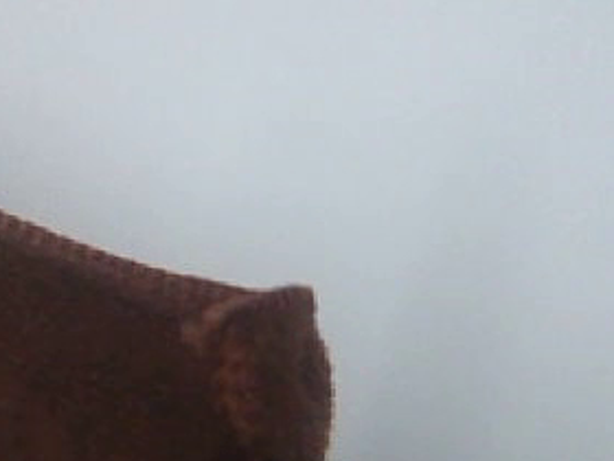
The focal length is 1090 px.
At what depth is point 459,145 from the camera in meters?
0.332

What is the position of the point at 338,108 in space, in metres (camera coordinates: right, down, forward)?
(0.009, -0.035, 0.322)

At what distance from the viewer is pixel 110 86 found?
11.67 inches

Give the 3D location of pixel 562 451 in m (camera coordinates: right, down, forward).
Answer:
(0.068, 0.059, 0.291)

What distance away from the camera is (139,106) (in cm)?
29.7

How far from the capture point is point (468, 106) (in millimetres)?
341

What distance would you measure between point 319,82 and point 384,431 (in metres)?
0.107

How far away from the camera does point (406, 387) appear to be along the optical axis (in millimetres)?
284

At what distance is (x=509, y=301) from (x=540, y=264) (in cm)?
1.8

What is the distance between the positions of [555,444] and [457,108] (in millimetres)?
107

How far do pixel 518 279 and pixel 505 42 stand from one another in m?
0.087

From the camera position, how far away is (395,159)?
321 mm

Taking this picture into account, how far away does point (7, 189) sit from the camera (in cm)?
26.9

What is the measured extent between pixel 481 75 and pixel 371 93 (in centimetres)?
4.2

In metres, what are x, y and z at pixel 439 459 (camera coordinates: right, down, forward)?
(0.034, 0.058, 0.276)

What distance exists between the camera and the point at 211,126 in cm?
30.2

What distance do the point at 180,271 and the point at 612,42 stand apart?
0.182 meters

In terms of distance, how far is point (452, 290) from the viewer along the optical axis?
12.00 inches
